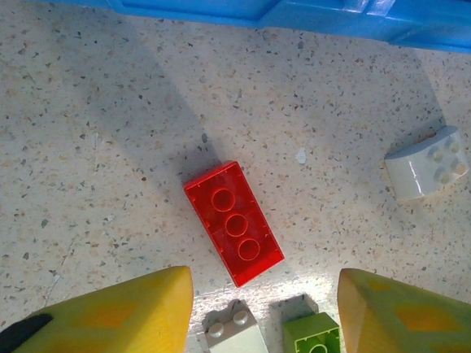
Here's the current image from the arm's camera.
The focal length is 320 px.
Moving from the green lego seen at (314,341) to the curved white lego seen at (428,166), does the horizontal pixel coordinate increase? yes
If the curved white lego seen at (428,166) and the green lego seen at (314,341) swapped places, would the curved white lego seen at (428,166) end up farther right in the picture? no
